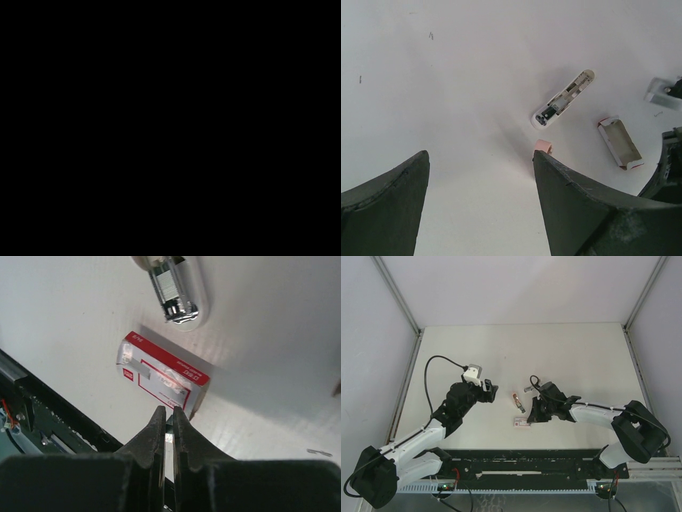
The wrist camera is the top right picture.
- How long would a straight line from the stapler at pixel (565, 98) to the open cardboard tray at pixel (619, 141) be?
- ~11 centimetres
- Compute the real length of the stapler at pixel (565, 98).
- ~11 centimetres
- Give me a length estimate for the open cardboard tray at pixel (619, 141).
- ~8 centimetres
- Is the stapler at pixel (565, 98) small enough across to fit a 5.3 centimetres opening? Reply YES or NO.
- YES
